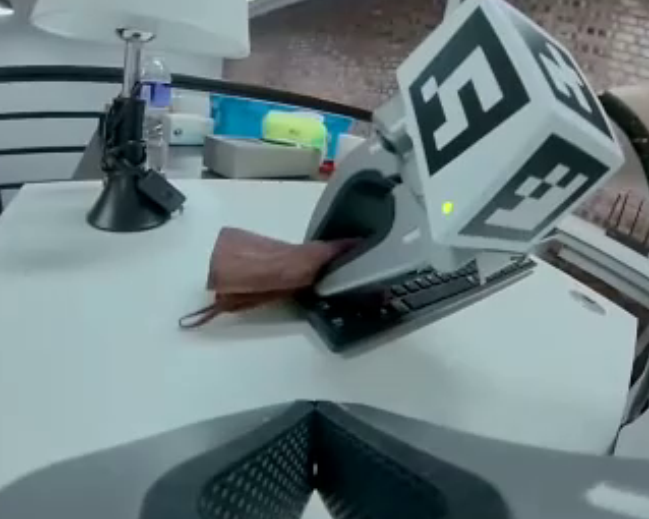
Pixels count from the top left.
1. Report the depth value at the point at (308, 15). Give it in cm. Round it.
333 cm
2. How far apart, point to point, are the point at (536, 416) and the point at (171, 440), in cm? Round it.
23 cm
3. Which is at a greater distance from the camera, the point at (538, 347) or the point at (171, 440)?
the point at (538, 347)
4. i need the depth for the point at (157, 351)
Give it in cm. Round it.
17 cm
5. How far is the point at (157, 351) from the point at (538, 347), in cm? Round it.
33 cm
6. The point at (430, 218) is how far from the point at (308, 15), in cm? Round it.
450 cm
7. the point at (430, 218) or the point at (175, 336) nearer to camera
the point at (430, 218)
